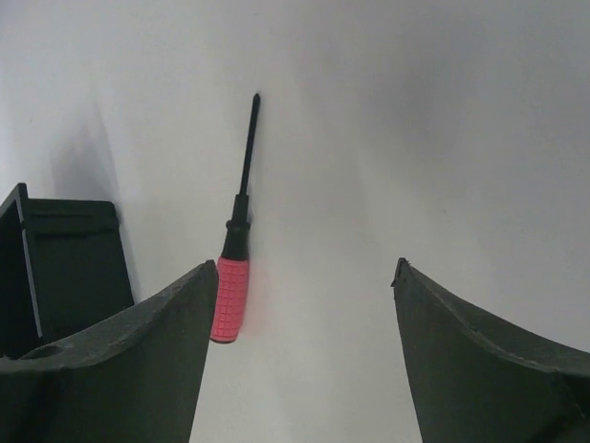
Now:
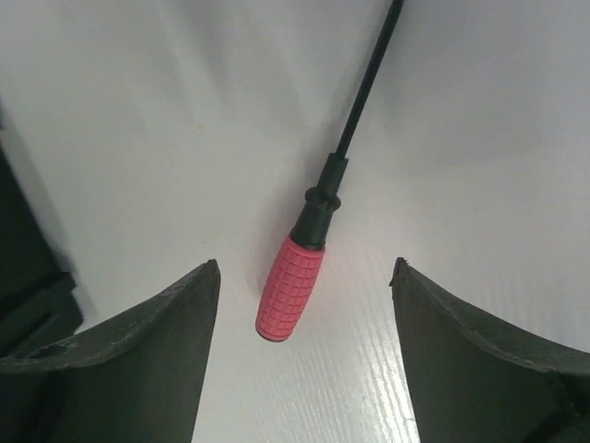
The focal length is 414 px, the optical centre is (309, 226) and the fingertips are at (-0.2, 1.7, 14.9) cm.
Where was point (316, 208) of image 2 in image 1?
[236, 233]
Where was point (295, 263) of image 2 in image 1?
[226, 272]
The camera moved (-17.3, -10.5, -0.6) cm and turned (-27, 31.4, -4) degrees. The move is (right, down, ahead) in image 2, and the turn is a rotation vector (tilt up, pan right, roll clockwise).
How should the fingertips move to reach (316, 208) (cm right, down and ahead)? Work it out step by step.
Same point in image 1: (236, 233)
Lens distortion: small
With the camera's turn undone = (236, 233) rotated by (27, -31.4, 4) degrees = (-88, -37)
Parallax in x = -88 - 316 = -404 px
Pixels from centre = -88 - 309 = -397 px
Depth = (focal length × move right - pixels from centre × move ahead) / parallax = (414 × (-17.3) - (-397) × (-0.6)) / (-404) = (-7162.2 - 238.2) / (-404) = -7400.4 / (-404) = 18.3 cm
Right of the camera = (x - centre x) × depth / focal length = (316 - 309) × 18.3 / 414 = 0.3 cm
Down from the camera = (y - centre y) × depth / focal length = (208 - 226) × 18.3 / 414 = -0.8 cm
From the fingertips = (right, down, depth) - fingertips = (0.3, -0.8, 18.3) - (-0.2, 1.7, 14.9) = (0.5, -2.5, 3.4) cm
Between the fingers? no
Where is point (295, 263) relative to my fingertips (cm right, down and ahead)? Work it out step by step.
Same point in image 1: (226, 272)
Lens distortion: small
With the camera's turn undone = (226, 272) rotated by (27, -31.4, 4) degrees = (-96, 24)
Parallax in x = -96 - 295 = -391 px
Pixels from centre = -96 - 309 = -405 px
Depth = (focal length × move right - pixels from centre × move ahead) / parallax = (414 × (-17.3) - (-405) × (-0.6)) / (-391) = (-7162.2 - 243) / (-391) = -7405.2 / (-391) = 18.9 cm
Right of the camera = (x - centre x) × depth / focal length = (295 - 309) × 18.9 / 414 = -0.6 cm
Down from the camera = (y - centre y) × depth / focal length = (263 - 226) × 18.9 / 414 = 1.7 cm
From the fingertips = (right, down, depth) - fingertips = (-0.6, 1.7, 18.9) - (-0.2, 1.7, 14.9) = (-0.4, 0.0, 4.0) cm
Between the fingers? no
